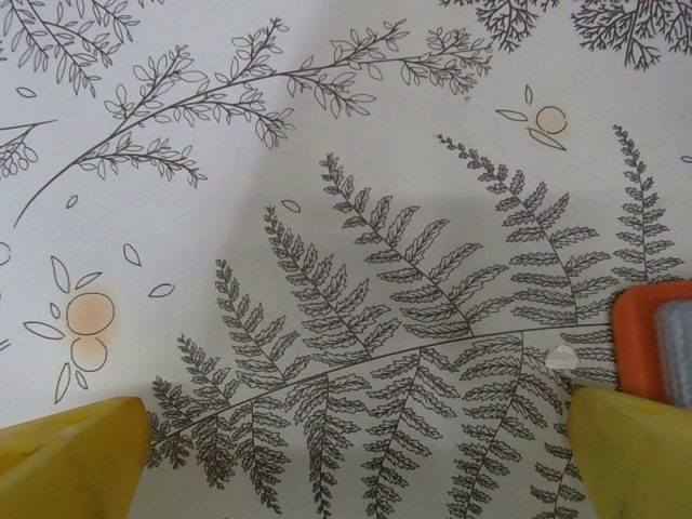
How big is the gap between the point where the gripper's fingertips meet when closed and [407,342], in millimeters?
20

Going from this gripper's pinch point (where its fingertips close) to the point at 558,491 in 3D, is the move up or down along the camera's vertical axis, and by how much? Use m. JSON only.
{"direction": "down", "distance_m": 0.019}

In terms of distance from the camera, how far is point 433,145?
0.105 metres

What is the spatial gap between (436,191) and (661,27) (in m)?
0.070

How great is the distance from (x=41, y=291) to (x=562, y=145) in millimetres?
137

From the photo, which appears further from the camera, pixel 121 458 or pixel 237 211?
pixel 237 211

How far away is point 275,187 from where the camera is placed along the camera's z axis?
107 mm

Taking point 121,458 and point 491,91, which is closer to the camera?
point 121,458

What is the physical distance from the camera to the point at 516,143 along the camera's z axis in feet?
0.342

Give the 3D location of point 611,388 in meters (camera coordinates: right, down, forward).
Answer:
(0.061, 0.030, 0.097)

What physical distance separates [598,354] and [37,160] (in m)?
0.151

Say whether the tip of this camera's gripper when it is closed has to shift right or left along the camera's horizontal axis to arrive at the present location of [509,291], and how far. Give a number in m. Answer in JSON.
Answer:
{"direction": "right", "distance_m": 0.037}

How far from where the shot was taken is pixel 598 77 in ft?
0.343

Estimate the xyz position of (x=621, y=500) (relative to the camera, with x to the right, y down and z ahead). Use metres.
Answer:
(0.050, 0.044, 0.076)

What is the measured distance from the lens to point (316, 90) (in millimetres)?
108

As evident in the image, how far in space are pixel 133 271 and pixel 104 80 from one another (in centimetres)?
5.3

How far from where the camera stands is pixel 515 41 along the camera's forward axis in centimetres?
10.7

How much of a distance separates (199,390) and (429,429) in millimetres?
56

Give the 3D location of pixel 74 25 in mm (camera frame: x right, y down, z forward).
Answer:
(-76, -64, 114)

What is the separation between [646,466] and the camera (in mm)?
70

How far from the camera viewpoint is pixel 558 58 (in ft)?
0.346

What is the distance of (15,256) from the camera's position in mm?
109

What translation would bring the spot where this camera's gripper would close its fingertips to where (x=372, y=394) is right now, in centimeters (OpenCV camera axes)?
(0.4, -0.2, 0.7)
